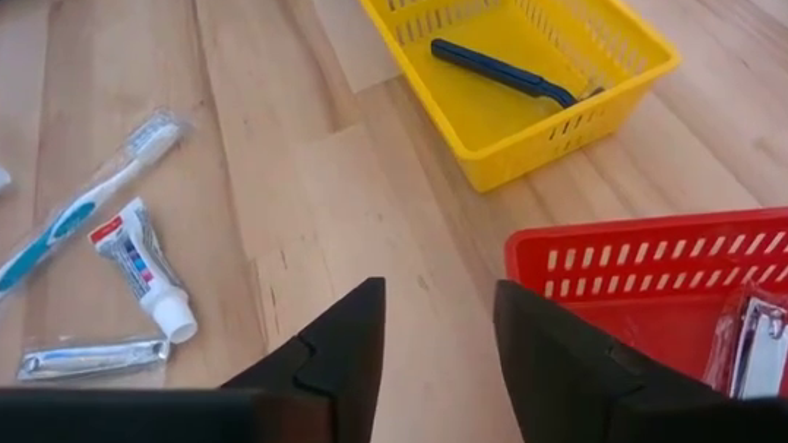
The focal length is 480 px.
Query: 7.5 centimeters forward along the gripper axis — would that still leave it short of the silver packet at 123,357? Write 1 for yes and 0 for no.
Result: 1
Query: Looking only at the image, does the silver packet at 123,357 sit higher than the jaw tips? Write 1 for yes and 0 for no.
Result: 0.
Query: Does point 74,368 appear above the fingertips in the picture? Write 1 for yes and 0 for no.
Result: 0.
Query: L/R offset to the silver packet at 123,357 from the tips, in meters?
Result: That's 0.157 meters to the left.
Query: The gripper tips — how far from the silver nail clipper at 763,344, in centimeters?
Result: roughly 16.1 centimeters
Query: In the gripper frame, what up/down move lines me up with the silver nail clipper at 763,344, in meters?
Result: Move the gripper 0.060 meters down.
